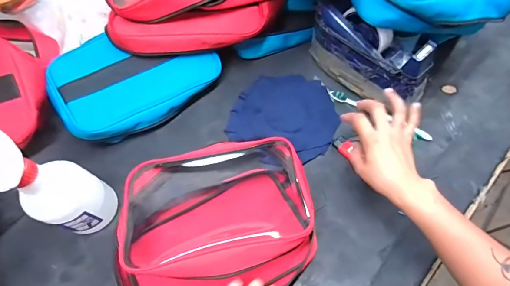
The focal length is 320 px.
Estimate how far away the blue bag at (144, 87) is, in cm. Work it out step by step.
Opposite edges: (65, 128), (216, 52)
True size ≈ 27.8 cm
Size in pixels = √((216 − 65)² + (128 − 52)²) = 169 px
Distance = focal length × true size ÷ size in pixels = 320 × 27.8 ÷ 169 = 52.6 cm
